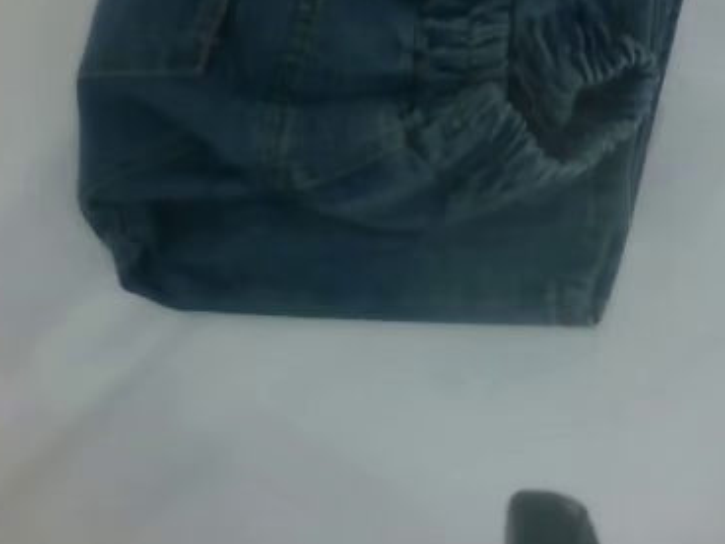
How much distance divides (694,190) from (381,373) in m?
0.17

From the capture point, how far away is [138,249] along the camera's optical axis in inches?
23.56

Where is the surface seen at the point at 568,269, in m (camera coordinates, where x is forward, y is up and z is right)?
(0.563, 0.001, 0.097)

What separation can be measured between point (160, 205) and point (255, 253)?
0.05 m

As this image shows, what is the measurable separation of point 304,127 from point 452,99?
0.239 ft

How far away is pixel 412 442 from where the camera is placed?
0.57 m

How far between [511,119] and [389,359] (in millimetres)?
140

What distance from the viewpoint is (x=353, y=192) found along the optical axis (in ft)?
1.76

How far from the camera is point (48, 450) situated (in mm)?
605

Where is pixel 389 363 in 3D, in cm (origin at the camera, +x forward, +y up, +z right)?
(57.8, -4.4, 1.3)

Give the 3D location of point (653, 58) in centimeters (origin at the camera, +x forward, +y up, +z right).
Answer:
(52.7, 9.4, 12.8)

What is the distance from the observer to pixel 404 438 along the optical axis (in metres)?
0.57

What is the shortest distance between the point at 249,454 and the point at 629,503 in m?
0.18

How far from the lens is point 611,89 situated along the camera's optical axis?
0.52 meters

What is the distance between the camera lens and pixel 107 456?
0.60 m

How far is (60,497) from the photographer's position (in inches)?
23.57

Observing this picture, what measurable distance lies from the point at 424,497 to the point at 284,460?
70 millimetres

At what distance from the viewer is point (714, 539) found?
528 millimetres
